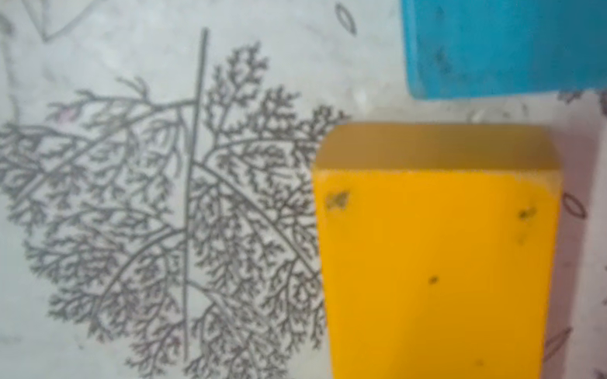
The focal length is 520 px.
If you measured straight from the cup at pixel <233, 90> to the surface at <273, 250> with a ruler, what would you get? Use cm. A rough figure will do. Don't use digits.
not visible
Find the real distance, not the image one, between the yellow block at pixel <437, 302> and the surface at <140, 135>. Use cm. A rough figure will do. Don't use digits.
five centimetres
